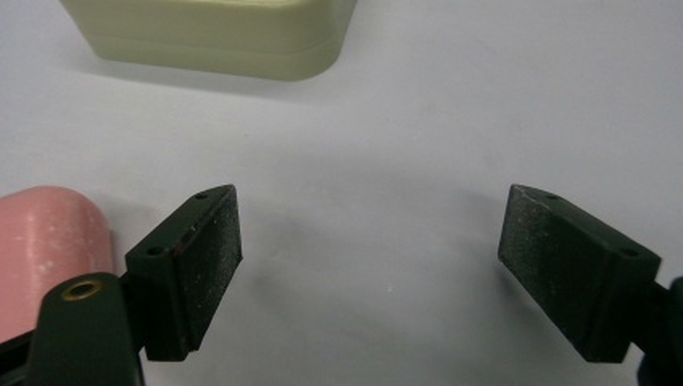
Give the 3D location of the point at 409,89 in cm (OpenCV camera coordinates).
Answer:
(2.8, -4.2, 14.2)

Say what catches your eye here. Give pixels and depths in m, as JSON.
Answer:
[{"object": "dish", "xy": [218, 31], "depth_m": 0.134}, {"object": "soap", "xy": [44, 242], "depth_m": 0.090}]

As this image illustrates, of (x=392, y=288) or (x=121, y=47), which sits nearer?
(x=392, y=288)

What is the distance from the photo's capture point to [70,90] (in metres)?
0.153

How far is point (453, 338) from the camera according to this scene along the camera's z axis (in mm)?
96

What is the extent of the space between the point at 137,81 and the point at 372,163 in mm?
112

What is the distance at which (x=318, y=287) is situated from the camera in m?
0.105

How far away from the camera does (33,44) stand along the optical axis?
6.75 inches

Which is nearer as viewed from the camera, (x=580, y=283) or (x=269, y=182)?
(x=580, y=283)

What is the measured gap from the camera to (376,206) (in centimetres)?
11.7

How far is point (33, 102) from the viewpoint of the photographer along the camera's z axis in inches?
5.96

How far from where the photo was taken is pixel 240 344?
0.322 feet

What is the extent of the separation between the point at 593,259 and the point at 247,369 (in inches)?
3.39

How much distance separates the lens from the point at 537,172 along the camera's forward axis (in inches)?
4.73

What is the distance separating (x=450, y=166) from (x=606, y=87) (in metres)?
0.075

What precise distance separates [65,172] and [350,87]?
115 mm

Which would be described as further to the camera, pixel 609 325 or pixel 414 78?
pixel 414 78

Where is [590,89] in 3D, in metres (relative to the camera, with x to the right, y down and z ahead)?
(0.099, -0.041, 0.137)
